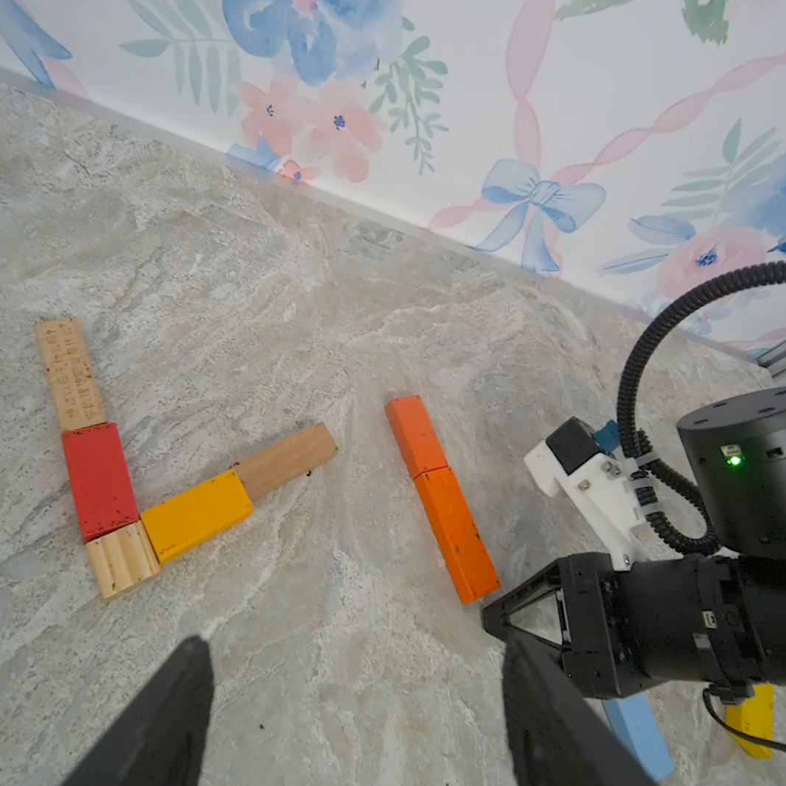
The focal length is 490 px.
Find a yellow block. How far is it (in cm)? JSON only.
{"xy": [211, 506], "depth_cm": 29.9}
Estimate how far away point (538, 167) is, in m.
0.532
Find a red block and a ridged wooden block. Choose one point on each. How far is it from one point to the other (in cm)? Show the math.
Red block: pixel (103, 494), depth ≈ 28.0 cm
Ridged wooden block: pixel (123, 555), depth ≈ 26.9 cm
Offset in the image plane ≈ 3.3 cm
Depth offset = 28.0 − 26.9 = 1.1 cm
Total distance = √(offset in the image plane² + depth offset²) = √(3.3² + 1.1²) = 3.5 cm
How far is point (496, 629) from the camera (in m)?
0.336
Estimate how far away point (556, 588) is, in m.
0.308
